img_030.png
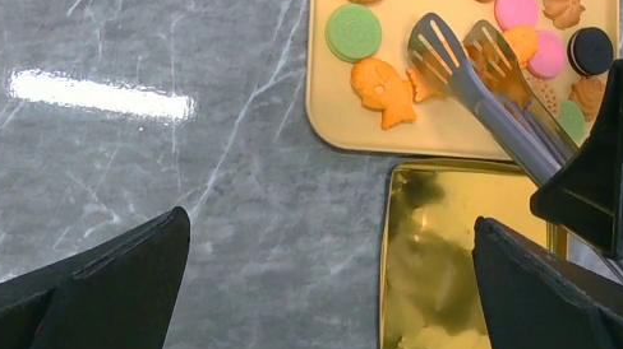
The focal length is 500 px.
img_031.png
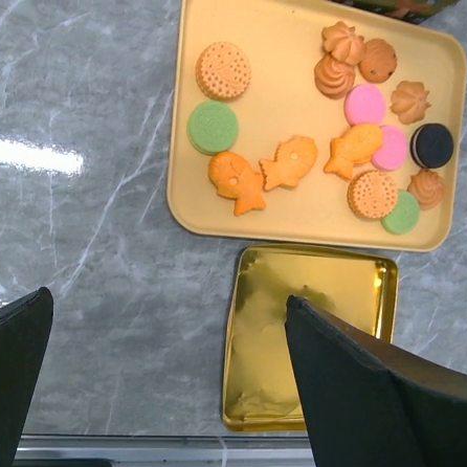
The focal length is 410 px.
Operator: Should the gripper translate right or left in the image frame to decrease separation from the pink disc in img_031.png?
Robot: right
